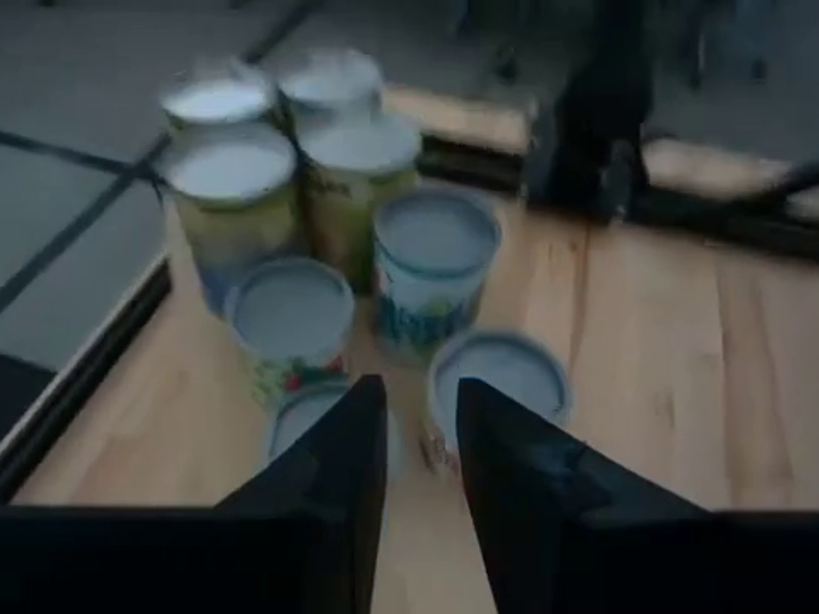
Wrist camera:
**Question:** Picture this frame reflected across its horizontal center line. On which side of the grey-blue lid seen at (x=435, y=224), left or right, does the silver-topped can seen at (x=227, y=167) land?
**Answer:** left

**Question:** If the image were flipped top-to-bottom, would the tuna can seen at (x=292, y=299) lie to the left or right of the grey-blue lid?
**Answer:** left

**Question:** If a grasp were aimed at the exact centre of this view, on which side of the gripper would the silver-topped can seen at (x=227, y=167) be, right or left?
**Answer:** left

